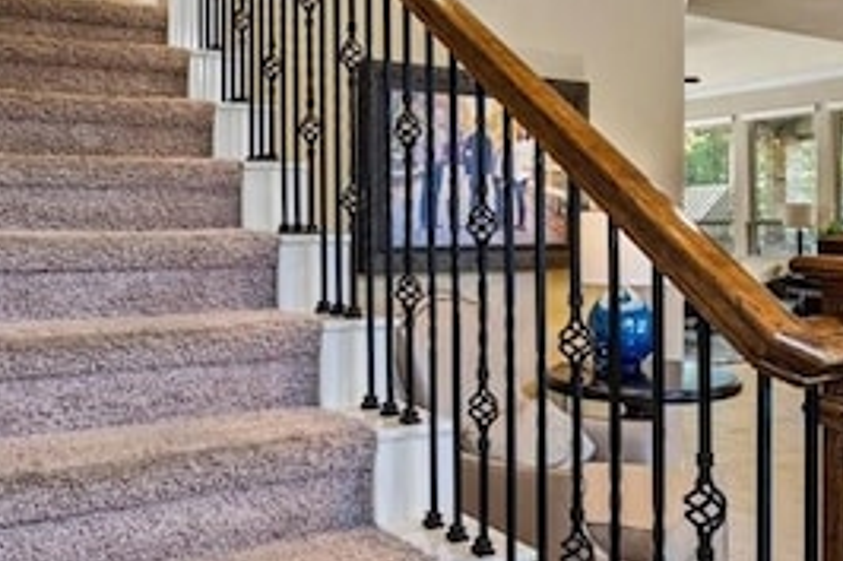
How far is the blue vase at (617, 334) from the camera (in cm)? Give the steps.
Opposite edges: (624, 288), (624, 380)
Physical size ≈ 31.9 cm
Apparent size = 380 - 288 = 92 px
Focal length ≈ 990 px
Distance from the camera = focal length * physical size / apparent size = 990 * 31.9 / 92 = 343.3 cm
